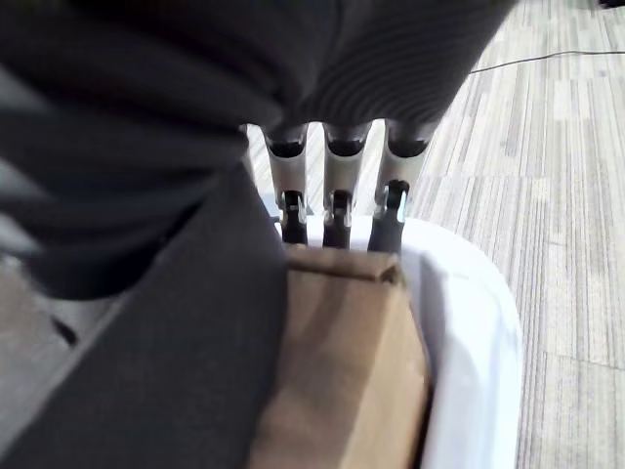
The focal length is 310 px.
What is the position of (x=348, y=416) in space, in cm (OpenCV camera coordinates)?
(1.4, 4.6, 8.6)

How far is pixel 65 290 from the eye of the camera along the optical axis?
0.201 feet

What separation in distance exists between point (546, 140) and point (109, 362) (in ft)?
3.394

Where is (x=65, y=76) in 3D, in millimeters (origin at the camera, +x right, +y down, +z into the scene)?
(-32, -24, 43)

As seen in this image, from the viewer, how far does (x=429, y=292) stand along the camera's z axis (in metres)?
0.162

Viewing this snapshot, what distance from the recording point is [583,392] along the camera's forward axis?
46.8 cm

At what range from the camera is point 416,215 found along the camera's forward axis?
2.529 feet

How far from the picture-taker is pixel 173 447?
0.067 metres

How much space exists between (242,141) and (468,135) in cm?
100.6

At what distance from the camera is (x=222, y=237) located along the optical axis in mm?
72

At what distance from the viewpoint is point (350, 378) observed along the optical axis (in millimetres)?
93

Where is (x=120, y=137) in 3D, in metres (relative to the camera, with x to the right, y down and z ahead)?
(-0.028, -0.018, 0.049)

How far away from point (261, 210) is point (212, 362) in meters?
0.041

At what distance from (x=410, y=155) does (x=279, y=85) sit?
67 millimetres

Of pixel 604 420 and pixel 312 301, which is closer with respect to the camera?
pixel 312 301

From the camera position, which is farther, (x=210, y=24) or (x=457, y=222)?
(x=457, y=222)

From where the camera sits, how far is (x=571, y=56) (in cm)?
94.8

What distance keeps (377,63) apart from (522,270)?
69.8 centimetres

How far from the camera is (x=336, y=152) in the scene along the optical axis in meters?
0.112

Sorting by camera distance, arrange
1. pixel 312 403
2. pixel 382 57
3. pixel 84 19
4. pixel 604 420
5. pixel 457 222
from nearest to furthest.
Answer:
pixel 84 19 → pixel 382 57 → pixel 312 403 → pixel 604 420 → pixel 457 222

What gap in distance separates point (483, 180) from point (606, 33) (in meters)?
0.776

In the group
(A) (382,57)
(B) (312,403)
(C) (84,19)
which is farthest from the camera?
(B) (312,403)

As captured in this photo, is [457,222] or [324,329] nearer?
[324,329]
